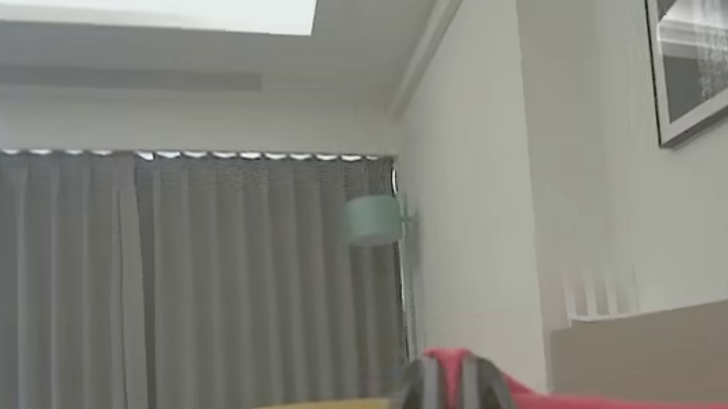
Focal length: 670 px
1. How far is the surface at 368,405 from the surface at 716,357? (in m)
Close to 1.87 meters.
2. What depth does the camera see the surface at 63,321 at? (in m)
It's 3.61 meters away.
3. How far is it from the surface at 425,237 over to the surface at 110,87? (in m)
About 1.90 meters.
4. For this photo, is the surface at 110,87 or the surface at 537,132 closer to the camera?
It's the surface at 537,132.
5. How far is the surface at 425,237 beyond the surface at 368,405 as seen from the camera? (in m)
by 0.55 meters
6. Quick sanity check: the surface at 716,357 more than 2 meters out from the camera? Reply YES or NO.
NO
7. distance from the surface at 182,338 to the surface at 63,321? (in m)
Somewhere around 0.59 meters.
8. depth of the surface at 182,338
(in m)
Approximately 3.68 meters.
